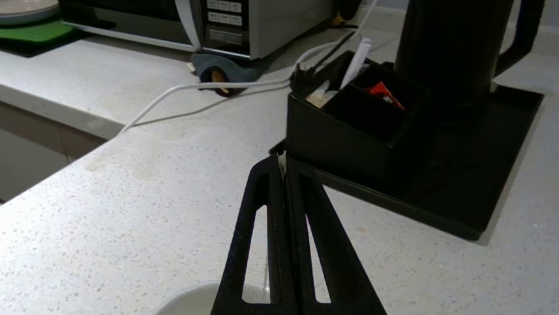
**Question:** How much extra depth does the spot at pixel (94, 116) have over the spot at pixel (333, 150)?
1. 75.1 cm
2. 34.8 cm
3. 16.2 cm
**Answer:** 3.

**Question:** Determine whether the spot at pixel (36, 128) is located at a distance greater than 50 cm from the camera.
1. Yes
2. No
**Answer:** 1.

**Question:** How much extra depth does the spot at pixel (328, 40) have over the spot at pixel (386, 203)?
1. 43.4 cm
2. 86.9 cm
**Answer:** 1.

**Question:** For the spot at pixel (85, 163) and the spot at pixel (344, 300), whose distance to the camera is larger?
1. the spot at pixel (85, 163)
2. the spot at pixel (344, 300)
**Answer:** 1.

